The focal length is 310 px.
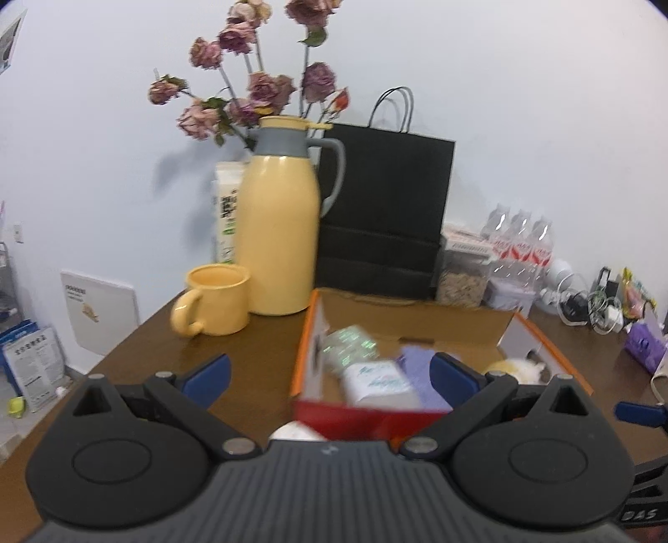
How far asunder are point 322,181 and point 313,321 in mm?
322

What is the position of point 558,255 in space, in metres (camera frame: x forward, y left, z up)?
(0.666, -0.604, 0.062)

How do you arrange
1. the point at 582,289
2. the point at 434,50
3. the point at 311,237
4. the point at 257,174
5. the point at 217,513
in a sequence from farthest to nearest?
the point at 582,289 > the point at 434,50 > the point at 311,237 > the point at 257,174 > the point at 217,513

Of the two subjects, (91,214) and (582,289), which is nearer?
(582,289)

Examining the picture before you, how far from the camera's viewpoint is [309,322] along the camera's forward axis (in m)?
0.353

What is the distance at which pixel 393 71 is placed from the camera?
0.576 m

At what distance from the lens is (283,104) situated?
1.529 feet

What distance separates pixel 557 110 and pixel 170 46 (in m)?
1.033

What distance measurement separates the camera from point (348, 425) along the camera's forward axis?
0.241 metres

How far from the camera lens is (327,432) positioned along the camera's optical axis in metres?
0.246

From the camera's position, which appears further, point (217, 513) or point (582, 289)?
point (582, 289)

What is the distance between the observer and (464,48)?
529mm

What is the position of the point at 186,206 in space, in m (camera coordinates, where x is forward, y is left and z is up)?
(0.739, 0.378, 0.188)

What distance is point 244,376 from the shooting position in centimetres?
35.6

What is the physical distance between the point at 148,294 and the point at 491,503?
3.290 feet

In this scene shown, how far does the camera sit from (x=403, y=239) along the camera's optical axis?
1.935ft

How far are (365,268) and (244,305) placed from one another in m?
0.267

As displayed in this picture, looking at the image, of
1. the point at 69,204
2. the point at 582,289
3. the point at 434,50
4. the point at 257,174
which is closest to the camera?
the point at 257,174

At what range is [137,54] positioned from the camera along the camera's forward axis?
596 millimetres

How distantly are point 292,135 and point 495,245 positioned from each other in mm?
491

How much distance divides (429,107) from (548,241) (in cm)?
42.8

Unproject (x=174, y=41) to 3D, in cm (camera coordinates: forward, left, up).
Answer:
(58.4, 42.9, 64.5)

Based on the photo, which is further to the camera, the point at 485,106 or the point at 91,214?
the point at 91,214
